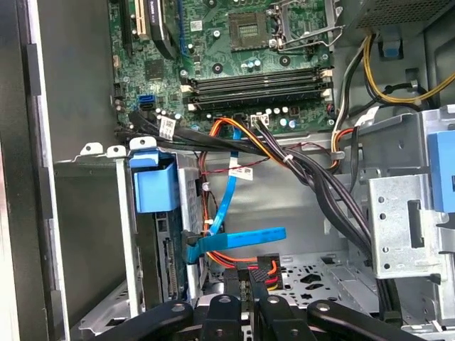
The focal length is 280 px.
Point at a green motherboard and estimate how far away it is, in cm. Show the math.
Pixel: (228, 57)
Edges: (114, 67), (329, 67)
Apparent size = 329 - 114 = 215 px
Actual size: about 23.9 cm
Depth = focal length * actual size / apparent size = 280 * 23.9 / 215 = 31.1 cm
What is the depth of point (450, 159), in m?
0.154
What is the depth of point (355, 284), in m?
0.251
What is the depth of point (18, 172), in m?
0.166
